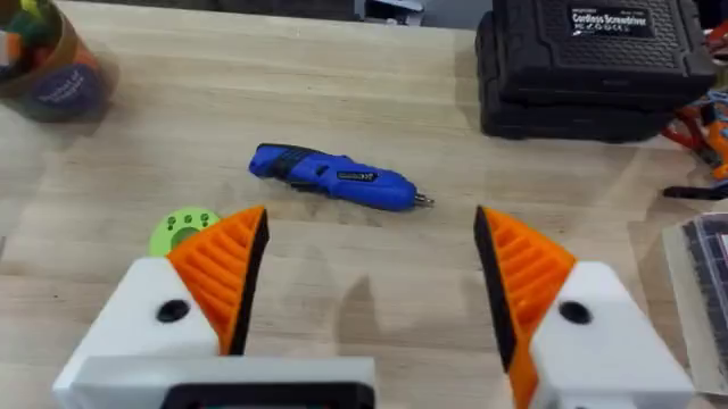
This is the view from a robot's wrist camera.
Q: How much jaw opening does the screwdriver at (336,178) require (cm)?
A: Maybe 5.3cm.
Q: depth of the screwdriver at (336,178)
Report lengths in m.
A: Close to 0.487m.
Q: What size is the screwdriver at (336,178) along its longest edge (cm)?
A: Maybe 22.4cm.
